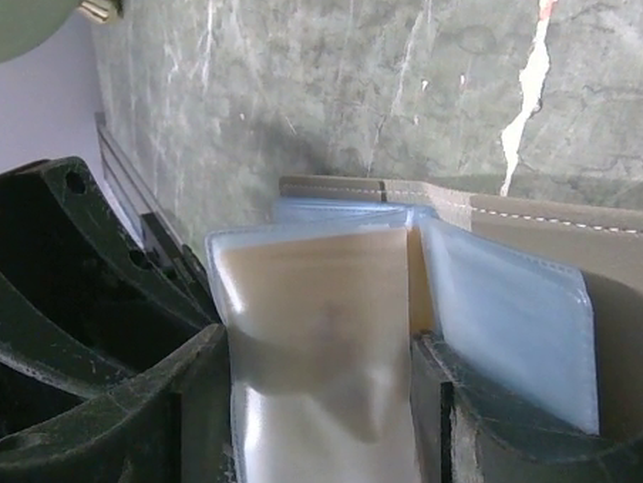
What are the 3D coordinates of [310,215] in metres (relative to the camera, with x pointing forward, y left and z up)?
(0.193, 0.003, 0.009)

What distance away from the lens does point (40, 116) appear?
0.568 m

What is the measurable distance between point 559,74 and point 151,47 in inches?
12.03

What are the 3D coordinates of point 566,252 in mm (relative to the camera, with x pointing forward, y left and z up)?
(109, -49, -2)

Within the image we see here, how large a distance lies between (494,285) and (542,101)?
3.8cm

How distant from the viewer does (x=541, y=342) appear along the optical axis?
0.343 feet

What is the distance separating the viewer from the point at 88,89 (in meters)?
0.577

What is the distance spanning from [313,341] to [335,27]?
3.62 inches

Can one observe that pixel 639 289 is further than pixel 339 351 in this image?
No

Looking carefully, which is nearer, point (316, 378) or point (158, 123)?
point (316, 378)

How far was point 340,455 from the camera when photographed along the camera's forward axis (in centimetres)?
14.9

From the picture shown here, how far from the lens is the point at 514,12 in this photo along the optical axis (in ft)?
0.362

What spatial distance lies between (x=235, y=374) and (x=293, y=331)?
0.025m

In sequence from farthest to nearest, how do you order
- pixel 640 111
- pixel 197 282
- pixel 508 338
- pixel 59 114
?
pixel 59 114 → pixel 197 282 → pixel 508 338 → pixel 640 111

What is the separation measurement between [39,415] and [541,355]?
14.5 centimetres

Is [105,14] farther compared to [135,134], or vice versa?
[135,134]

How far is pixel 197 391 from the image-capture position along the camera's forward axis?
0.101 meters

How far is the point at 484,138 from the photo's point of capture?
12.4cm

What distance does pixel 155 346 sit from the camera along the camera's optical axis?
184 mm

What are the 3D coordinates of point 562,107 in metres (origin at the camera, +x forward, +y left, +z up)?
(0.104, -0.045, 0.025)

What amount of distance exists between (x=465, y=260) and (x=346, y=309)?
0.035 metres

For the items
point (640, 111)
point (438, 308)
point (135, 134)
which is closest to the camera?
point (640, 111)

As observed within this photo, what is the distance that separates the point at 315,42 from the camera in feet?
0.590
